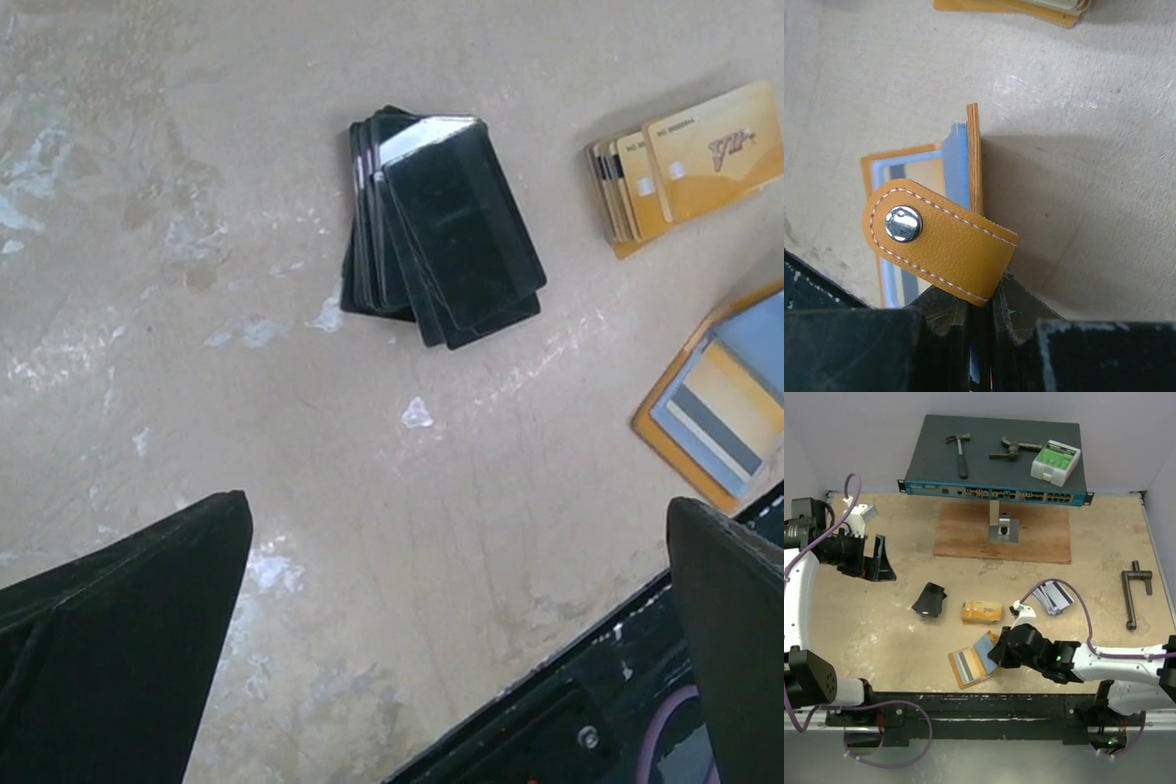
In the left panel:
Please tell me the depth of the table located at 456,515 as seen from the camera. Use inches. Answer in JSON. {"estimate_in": 15.5}
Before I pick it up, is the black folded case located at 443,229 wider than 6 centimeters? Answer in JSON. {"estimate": true}
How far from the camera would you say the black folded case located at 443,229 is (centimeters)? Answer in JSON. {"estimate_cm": 33.1}
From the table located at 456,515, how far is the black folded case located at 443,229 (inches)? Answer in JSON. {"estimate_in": 6.2}
